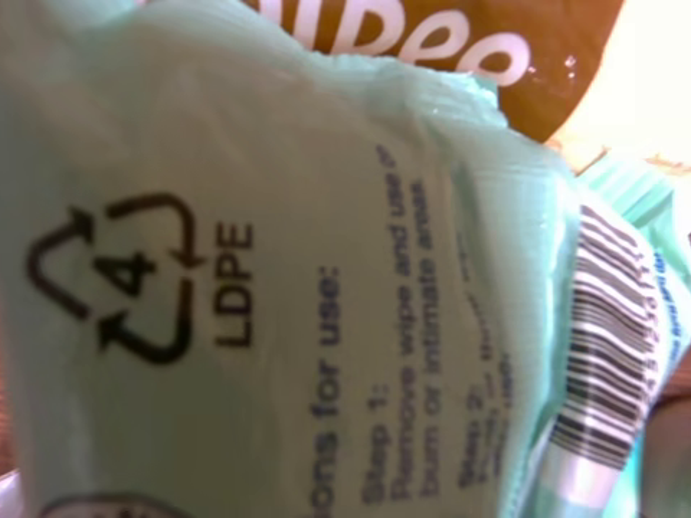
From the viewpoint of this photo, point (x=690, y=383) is 7 in away.
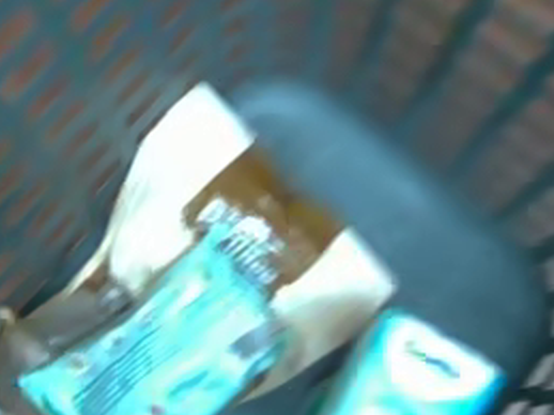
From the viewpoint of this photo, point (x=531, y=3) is 10 in away.
